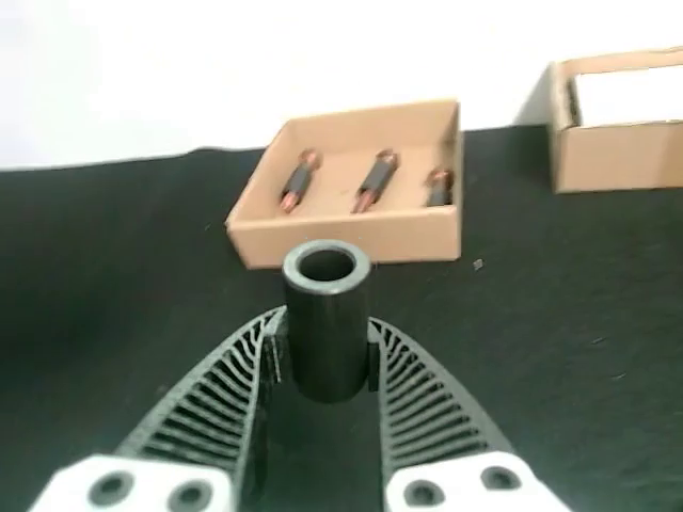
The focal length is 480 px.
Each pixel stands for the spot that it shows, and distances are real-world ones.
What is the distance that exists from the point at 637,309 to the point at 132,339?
0.777 feet

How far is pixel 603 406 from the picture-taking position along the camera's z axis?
17.2cm

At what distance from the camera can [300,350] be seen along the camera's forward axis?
0.353 ft

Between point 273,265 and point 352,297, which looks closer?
point 352,297

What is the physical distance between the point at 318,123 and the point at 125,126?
0.574ft

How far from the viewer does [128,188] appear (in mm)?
384

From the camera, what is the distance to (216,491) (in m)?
0.069

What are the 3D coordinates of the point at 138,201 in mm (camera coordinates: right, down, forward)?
(-148, -37, 365)

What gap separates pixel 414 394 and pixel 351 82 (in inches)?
10.67

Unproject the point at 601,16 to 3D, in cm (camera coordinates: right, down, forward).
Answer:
(14.6, -12.8, 26.7)

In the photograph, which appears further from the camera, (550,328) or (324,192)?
(324,192)

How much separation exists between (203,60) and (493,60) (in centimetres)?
19.3

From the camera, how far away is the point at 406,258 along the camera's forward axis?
24.5 cm

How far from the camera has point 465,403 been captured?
3.58 inches

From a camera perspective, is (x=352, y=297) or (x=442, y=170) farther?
(x=442, y=170)

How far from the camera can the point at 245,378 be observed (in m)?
0.101

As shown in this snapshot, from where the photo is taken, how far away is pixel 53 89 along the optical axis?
1.227ft

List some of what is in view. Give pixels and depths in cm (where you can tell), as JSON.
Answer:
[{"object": "black sleeve", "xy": [326, 293], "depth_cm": 9.5}, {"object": "cardboard box", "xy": [352, 238]}]
